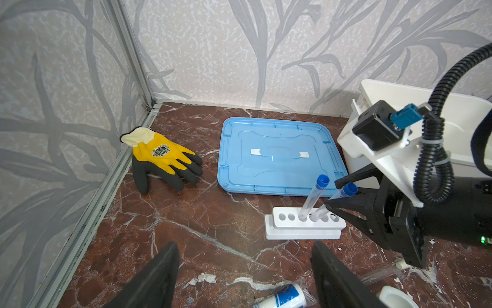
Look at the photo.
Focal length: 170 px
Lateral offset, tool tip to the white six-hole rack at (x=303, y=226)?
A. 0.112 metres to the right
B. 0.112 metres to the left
A.
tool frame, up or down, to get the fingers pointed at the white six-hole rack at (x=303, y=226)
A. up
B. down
B.
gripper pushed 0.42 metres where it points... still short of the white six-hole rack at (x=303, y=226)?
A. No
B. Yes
A.
